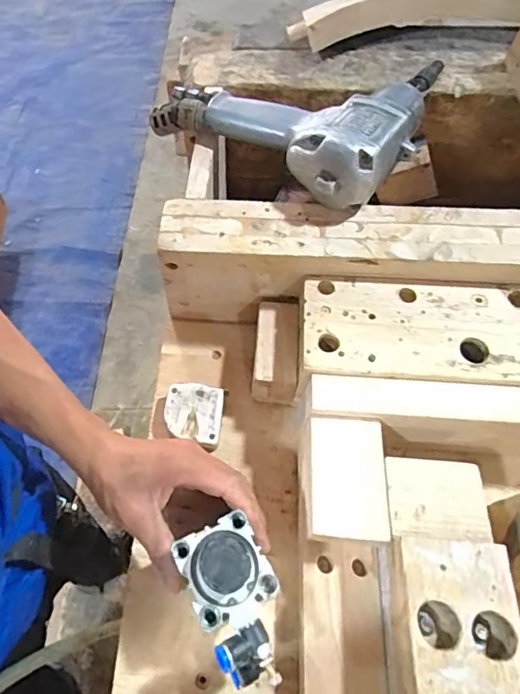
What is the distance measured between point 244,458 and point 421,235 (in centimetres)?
23.4

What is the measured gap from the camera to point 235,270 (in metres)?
0.417

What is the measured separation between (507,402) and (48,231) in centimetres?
163.8

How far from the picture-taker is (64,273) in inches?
61.26

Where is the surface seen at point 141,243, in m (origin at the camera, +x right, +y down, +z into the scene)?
(-0.407, -0.356, 1.655)

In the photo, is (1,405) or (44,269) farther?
(44,269)

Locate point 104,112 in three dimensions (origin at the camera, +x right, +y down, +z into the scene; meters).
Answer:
(-0.673, -1.021, 2.035)

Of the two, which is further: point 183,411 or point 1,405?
point 183,411

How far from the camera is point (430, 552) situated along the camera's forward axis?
0.337 metres

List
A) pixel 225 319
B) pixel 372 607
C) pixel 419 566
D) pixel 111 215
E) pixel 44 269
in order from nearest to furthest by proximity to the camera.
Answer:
pixel 419 566, pixel 372 607, pixel 225 319, pixel 44 269, pixel 111 215

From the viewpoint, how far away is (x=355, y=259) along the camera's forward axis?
0.404 meters

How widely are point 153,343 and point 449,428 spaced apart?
1.217m

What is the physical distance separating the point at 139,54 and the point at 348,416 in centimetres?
242.8

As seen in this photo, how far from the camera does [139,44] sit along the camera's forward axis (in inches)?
88.81

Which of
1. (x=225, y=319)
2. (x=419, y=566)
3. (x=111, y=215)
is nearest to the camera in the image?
(x=419, y=566)

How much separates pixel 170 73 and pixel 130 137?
48.6 cm

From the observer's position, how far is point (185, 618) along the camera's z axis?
15.18 inches

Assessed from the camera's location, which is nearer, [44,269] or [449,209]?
[449,209]

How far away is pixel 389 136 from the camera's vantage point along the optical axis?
1.263ft

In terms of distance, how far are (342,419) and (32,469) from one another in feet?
0.890

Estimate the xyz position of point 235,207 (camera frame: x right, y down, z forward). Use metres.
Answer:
(-0.021, -0.119, 0.415)

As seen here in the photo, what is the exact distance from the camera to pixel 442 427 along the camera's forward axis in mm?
398

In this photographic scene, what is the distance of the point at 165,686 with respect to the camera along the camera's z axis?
0.365 metres
